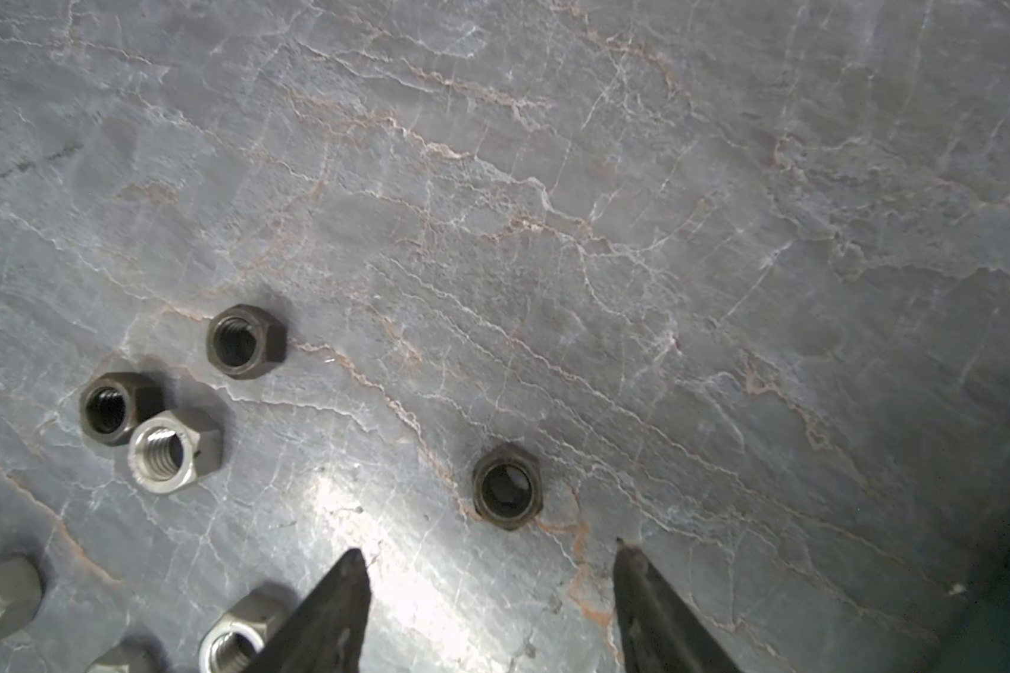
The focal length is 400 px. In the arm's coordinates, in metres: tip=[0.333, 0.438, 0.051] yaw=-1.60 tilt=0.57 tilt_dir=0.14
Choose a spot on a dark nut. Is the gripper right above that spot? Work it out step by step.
Dark nut: at (507, 477)
Spot straight below the gripper: (495, 527)
Error right in the picture ≈ 0.004 m
Error up in the picture ≈ 0.015 m
Picture right, in the arm's axes = (cos(yaw), sin(yaw)) = (cos(-1.60), sin(-1.60)) = (-0.029, -1.000)
Picture up, in the arm's axes = (-sin(yaw), cos(yaw)) = (1.000, -0.029)
Move = error right * picture right + error up * picture up = 0.004 * (-0.029, -1.000) + 0.015 * (1.000, -0.029) = (0.015, -0.004) m
Target = tip + move = (0.333, 0.438) + (0.015, -0.004) = (0.348, 0.434) m
Distance to move = sqrt(0.015^2 + (-0.004)^2) = 0.016 m
Lined up (within 0.02 m)? 0.016 < 0.02, so yes
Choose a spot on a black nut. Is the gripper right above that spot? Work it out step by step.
Black nut: at (246, 343)
Spot straight below the gripper: (495, 527)
Error right in the picture ≈ -0.085 m
Error up in the picture ≈ 0.055 m
Picture right, in the arm's axes = (cos(yaw), sin(yaw)) = (cos(-1.60), sin(-1.60)) = (-0.029, -1.000)
Picture up, in the arm's axes = (-sin(yaw), cos(yaw)) = (1.000, -0.029)
Move = error right * picture right + error up * picture up = -0.085 * (-0.029, -1.000) + 0.055 * (1.000, -0.029) = (0.057, 0.083) m
Target = tip + move = (0.333, 0.438) + (0.057, 0.083) = (0.390, 0.521) m
Distance to move = sqrt(0.057^2 + 0.083^2) = 0.101 m
Lined up (within 0.02 m)? 0.101 >= 0.02, so no
